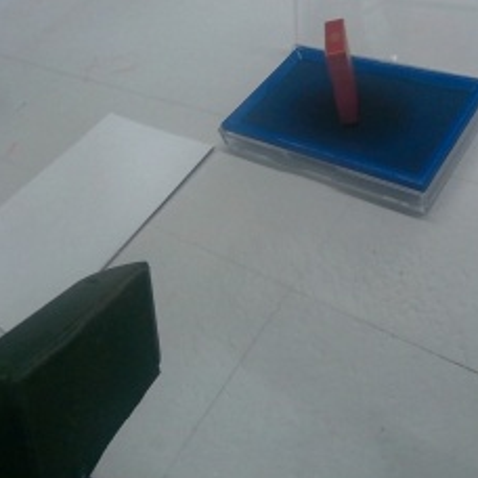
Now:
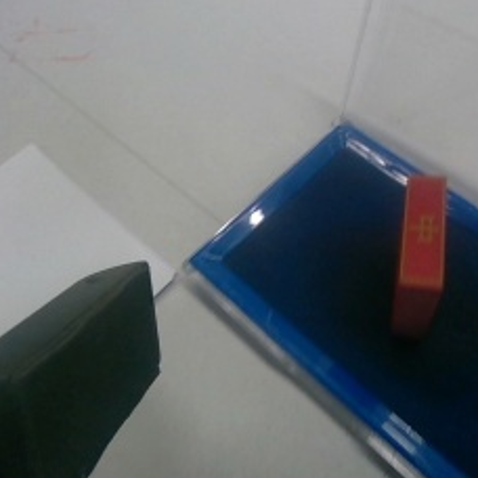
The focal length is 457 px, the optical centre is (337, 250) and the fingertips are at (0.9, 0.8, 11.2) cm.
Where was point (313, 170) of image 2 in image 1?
[284, 73]
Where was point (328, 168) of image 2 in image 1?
[293, 71]
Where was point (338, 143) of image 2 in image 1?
[298, 57]
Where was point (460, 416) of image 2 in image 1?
[386, 146]
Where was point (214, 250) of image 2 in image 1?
[235, 118]
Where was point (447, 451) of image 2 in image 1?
[380, 160]
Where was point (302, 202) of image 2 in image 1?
[281, 88]
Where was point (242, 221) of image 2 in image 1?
[248, 102]
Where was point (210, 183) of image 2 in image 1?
[225, 103]
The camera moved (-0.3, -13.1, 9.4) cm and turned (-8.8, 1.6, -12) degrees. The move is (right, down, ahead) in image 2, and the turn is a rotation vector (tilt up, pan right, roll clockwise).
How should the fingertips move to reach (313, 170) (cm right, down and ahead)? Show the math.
Same point in image 1: (284, 73)
Lens distortion: small
Corrected for the turn = (284, 73) rotated by (8.8, -1.6, 12) degrees = (315, -23)
Shift in y = -23 - 170 = -193 px
Pixels from centre = -23 - 250 = -273 px
Depth = (focal length * move down - pixels from centre * move ahead) / shift = (457 * (-13.1) - (-273) * 9.4) / (-193) = (-5986.7 - (-2566.2)) / (-193) = -3420.5 / (-193) = 17.7 cm
Right of the camera = (x - centre x) * depth / focal length = (313 - 337) * 17.7 / 457 = -0.9 cm
Down from the camera = (y - centre y) * depth / focal length = (170 - 250) * 17.7 / 457 = -3.1 cm
Offset = (right, down, depth) - fingertips = (-0.9, -3.1, 17.7) - (0.9, 0.8, 11.2) = (-1.8, -3.9, 6.5) cm
If I closed now, would that point be between the fingertips? no
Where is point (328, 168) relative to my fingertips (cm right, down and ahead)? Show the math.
Same point in image 1: (293, 71)
Lens distortion: small
Corrected for the turn = (293, 71) rotated by (8.8, -1.6, 12) degrees = (325, -23)
Shift in y = -23 - 168 = -191 px
Pixels from centre = -23 - 250 = -273 px
Depth = (focal length * move down - pixels from centre * move ahead) / shift = (457 * (-13.1) - (-273) * 9.4) / (-191) = (-5986.7 - (-2566.2)) / (-191) = -3420.5 / (-191) = 17.9 cm
Right of the camera = (x - centre x) * depth / focal length = (328 - 337) * 17.9 / 457 = -0.4 cm
Down from the camera = (y - centre y) * depth / focal length = (168 - 250) * 17.9 / 457 = -3.2 cm
Offset = (right, down, depth) - fingertips = (-0.4, -3.2, 17.9) - (0.9, 0.8, 11.2) = (-1.3, -4.0, 6.7) cm
If I closed now, would that point be between the fingertips? no
